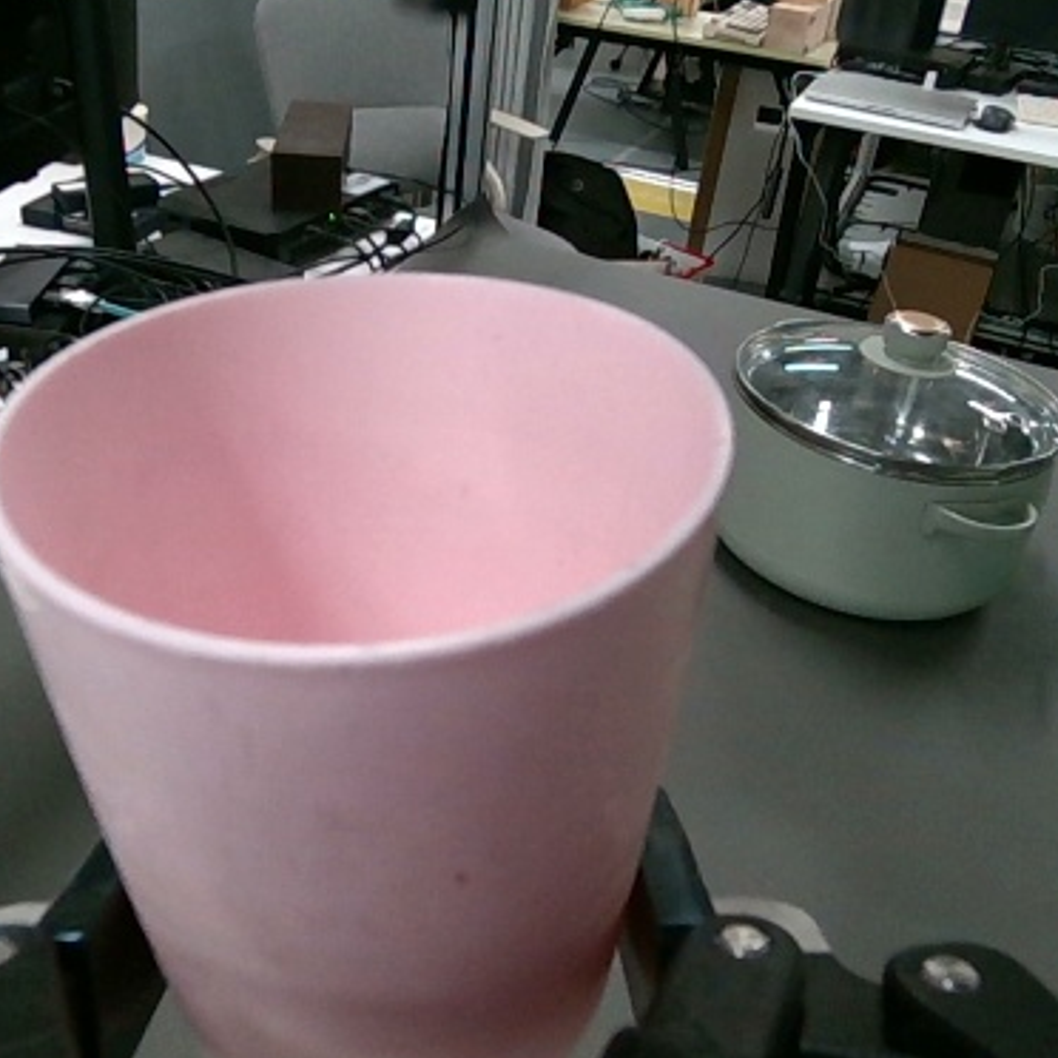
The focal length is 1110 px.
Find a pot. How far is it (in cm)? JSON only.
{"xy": [897, 450], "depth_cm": 72.2}
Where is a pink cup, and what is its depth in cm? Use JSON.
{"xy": [354, 544], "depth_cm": 15.1}
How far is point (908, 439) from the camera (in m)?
0.731
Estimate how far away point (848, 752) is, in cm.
68.9
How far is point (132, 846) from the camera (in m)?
0.104
